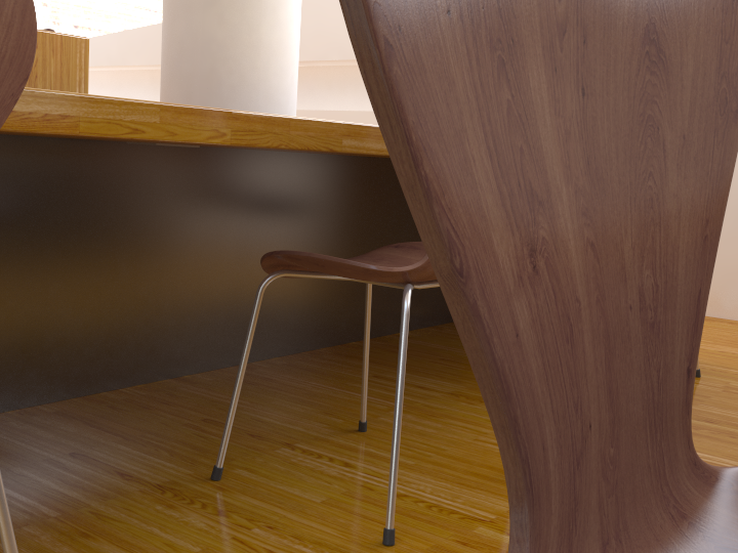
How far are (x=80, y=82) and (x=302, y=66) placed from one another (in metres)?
3.12

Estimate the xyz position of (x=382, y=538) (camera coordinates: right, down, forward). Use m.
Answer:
(0.02, 0.38, 1.33)

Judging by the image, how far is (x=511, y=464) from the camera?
1.07ft

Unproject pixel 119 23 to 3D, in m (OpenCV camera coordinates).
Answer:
(-1.64, -1.67, 5.96)

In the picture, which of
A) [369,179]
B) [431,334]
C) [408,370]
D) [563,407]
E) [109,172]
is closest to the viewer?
[563,407]

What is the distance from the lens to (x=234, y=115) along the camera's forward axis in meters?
1.24

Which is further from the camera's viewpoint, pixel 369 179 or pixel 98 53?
pixel 98 53

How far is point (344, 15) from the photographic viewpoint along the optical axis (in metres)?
0.25

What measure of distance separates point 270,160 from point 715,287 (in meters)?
2.13

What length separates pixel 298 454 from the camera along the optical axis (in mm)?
1685

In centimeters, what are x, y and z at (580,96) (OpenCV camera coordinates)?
(9, -8, 39)

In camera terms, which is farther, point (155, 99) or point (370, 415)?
point (155, 99)

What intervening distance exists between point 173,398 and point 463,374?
2.61 feet

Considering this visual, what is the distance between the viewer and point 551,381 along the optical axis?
0.34 m

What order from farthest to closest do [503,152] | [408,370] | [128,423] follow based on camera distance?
[408,370], [128,423], [503,152]

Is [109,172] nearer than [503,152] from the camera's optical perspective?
No

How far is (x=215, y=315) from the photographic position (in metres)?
2.27

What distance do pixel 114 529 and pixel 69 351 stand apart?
28.3 inches

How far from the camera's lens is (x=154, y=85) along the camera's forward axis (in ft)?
19.5

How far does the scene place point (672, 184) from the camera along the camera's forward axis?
0.46 metres

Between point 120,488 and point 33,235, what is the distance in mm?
631

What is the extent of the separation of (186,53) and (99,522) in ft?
5.57

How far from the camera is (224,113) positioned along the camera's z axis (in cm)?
123
